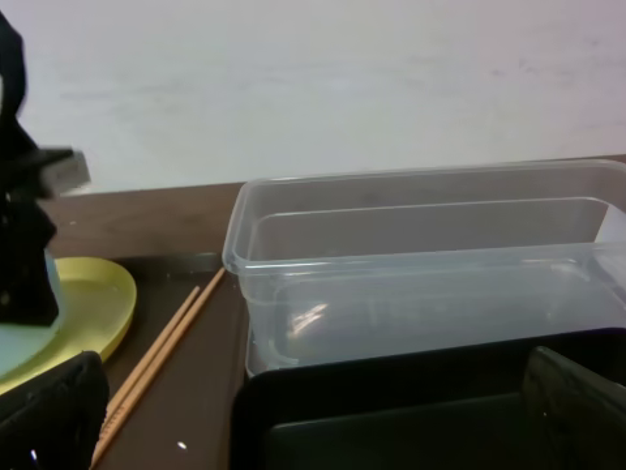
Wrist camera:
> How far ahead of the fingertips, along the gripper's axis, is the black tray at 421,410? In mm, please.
125mm.
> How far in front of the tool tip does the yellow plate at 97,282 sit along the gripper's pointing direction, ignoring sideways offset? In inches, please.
10.7in.
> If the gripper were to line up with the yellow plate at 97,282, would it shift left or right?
Left.
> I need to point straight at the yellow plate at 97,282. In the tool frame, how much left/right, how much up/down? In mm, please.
Left: 201mm, down: 137mm.
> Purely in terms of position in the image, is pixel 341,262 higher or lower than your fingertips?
Higher.
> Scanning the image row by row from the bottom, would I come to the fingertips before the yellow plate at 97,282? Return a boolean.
True.
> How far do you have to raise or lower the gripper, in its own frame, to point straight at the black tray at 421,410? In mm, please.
Down: 141mm.
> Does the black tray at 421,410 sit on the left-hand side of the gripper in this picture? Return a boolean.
False
